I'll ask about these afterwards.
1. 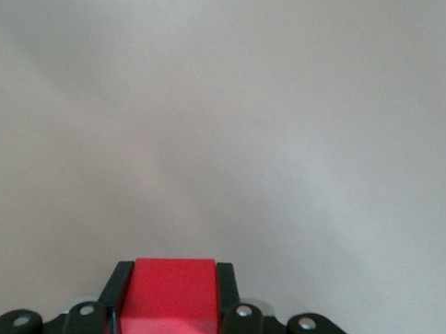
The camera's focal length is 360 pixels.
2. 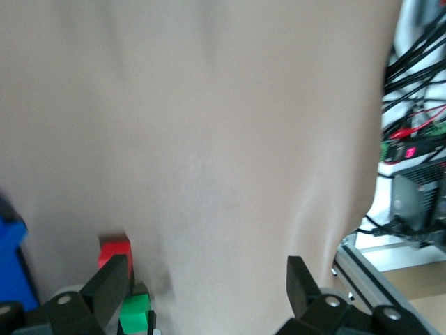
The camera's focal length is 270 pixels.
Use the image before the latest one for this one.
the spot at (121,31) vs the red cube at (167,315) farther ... the spot at (121,31)
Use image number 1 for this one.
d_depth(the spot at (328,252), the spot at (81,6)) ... 111 mm
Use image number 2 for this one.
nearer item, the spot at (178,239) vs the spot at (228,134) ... the spot at (228,134)
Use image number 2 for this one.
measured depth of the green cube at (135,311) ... 397 mm
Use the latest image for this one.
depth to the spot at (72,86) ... 299 mm
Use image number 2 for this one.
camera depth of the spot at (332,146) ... 382 mm
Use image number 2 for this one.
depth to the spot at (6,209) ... 352 mm
